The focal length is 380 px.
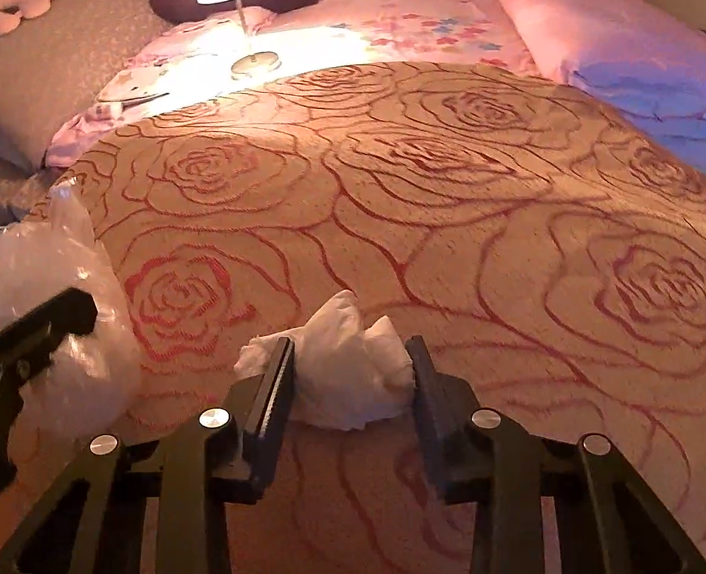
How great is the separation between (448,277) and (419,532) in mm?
98

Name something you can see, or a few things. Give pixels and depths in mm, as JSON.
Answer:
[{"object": "bedspread", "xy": [538, 254], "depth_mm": 152}, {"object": "crumpled white tissue", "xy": [347, 376], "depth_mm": 105}]

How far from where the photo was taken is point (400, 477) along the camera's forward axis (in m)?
0.108

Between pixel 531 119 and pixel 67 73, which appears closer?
pixel 531 119

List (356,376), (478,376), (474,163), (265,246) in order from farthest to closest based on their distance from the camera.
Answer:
(474,163) > (265,246) > (478,376) > (356,376)

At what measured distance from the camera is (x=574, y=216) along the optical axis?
16.2cm

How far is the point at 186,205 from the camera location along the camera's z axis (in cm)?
19.5

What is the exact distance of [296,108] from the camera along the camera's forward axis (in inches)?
10.93

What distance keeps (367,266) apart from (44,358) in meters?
0.127

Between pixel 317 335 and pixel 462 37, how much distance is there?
84.3cm

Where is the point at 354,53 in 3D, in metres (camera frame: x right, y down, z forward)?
(0.004, -0.483, 0.673)

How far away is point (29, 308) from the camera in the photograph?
90mm

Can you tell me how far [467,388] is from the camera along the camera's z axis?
0.095 m

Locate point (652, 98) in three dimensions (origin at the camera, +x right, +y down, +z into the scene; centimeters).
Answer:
(46.9, -27.9, 38.6)

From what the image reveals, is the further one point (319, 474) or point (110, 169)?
point (110, 169)

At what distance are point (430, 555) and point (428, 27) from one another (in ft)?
3.183

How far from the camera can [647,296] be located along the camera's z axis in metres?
0.131

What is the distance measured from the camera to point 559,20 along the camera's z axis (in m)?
0.474
